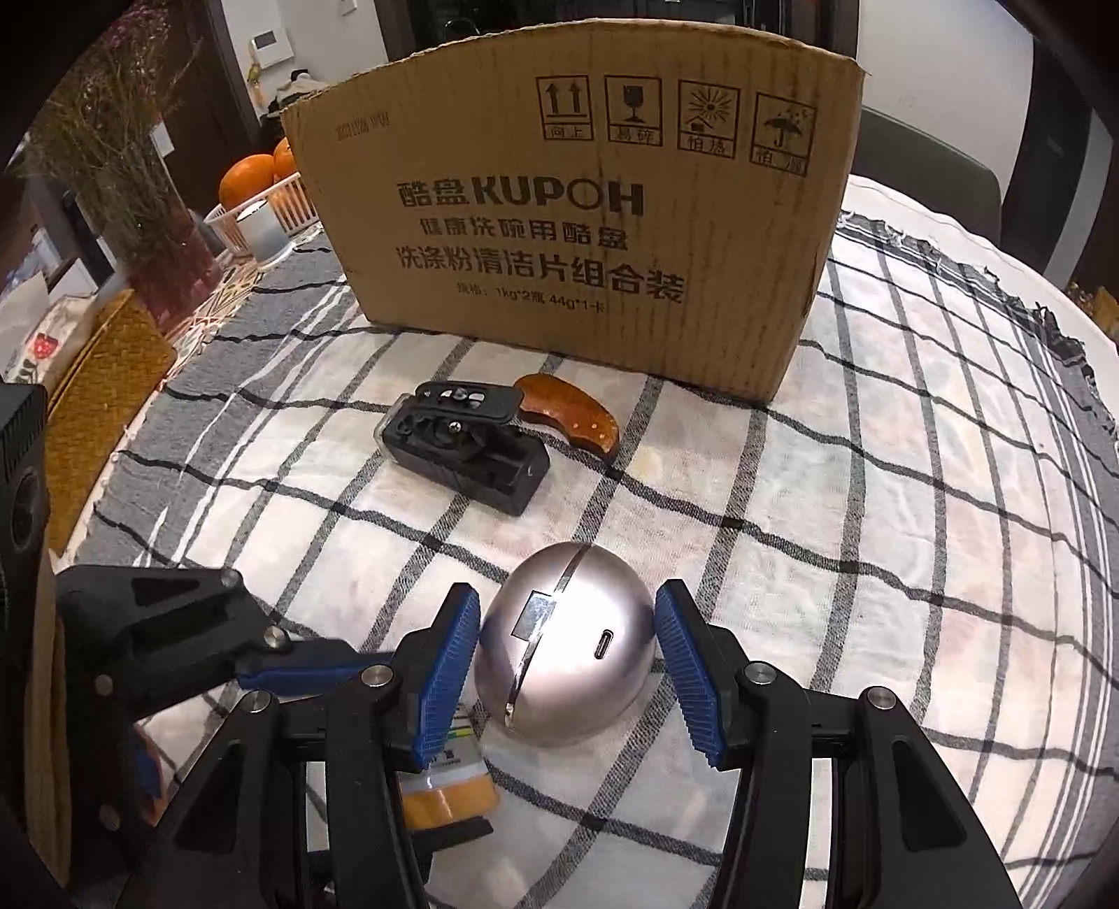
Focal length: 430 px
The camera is 144 millimetres above the table.
